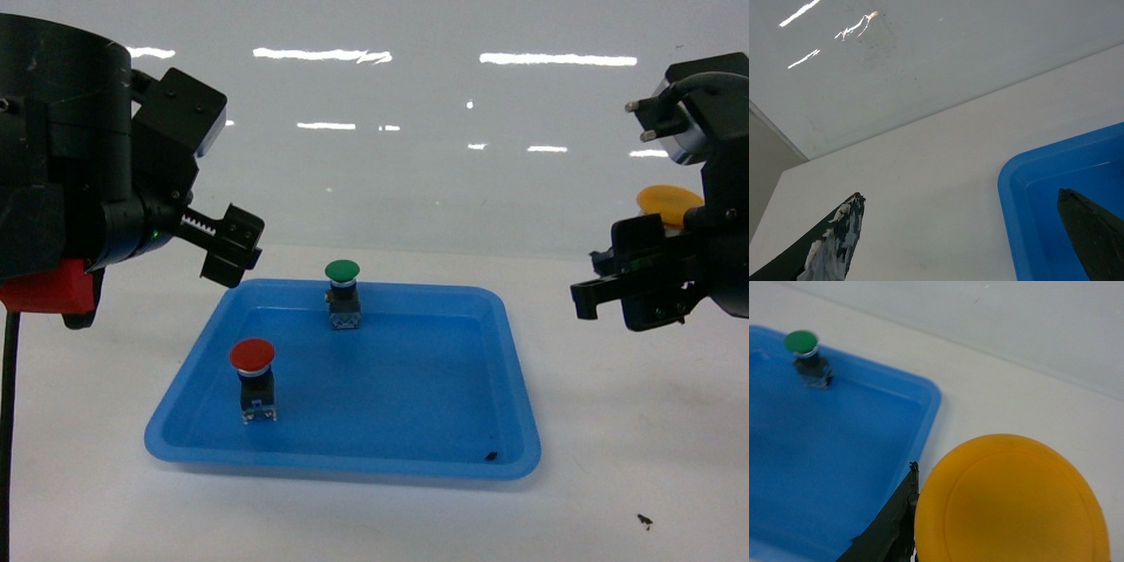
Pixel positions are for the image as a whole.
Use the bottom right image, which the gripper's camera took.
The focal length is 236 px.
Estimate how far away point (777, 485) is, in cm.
26.1
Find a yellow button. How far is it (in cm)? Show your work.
Location: (1012, 500)
Edge pixels: (919, 497), (1095, 497)
Span in the image = 1095 - 919 = 176 px
True span ~ 4.9 cm
Depth = focal length * true span / span in the image = 236 * 4.9 / 176 = 6.6 cm
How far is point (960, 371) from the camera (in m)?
0.398
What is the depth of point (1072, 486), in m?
0.063
